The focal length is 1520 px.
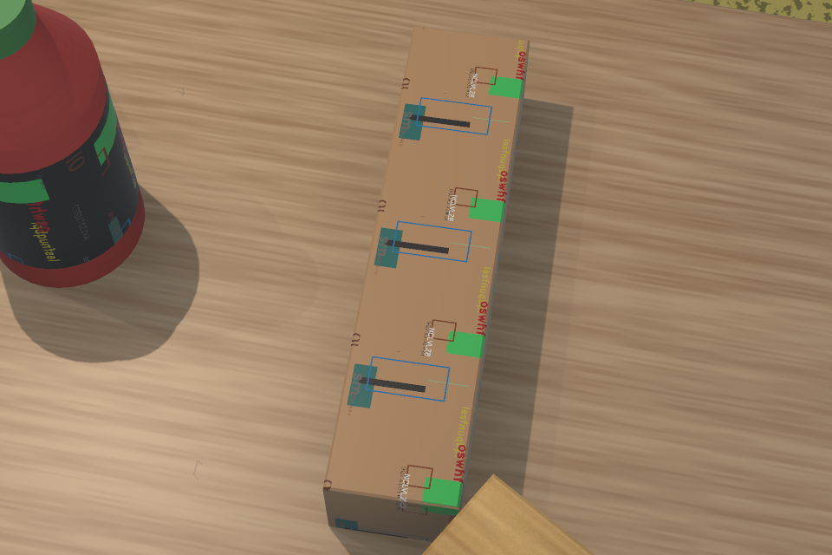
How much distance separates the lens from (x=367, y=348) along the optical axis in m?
0.513

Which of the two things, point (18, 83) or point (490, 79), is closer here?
point (18, 83)

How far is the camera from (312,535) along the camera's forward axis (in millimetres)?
522

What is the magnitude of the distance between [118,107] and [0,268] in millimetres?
82

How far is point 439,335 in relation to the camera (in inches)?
20.28

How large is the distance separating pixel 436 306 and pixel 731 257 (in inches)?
4.91

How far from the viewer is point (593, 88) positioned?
0.609 meters

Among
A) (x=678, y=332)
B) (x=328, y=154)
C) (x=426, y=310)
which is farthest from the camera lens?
(x=328, y=154)

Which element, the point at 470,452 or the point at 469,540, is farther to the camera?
the point at 470,452

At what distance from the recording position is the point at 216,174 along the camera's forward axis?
59.0 centimetres

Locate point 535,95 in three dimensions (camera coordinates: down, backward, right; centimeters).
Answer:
(-7.2, -60.7, 4.8)

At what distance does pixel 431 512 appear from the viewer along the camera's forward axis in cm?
49.3

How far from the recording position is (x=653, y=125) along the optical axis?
1.970 feet

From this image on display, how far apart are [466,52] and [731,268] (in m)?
0.128

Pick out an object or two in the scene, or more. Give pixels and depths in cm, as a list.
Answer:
- box [428, 289]: 52.3 cm

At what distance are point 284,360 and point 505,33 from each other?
169 millimetres

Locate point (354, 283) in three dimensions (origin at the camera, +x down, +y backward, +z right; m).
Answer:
(0.002, -0.568, -0.023)

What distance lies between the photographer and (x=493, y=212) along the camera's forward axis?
1.763ft
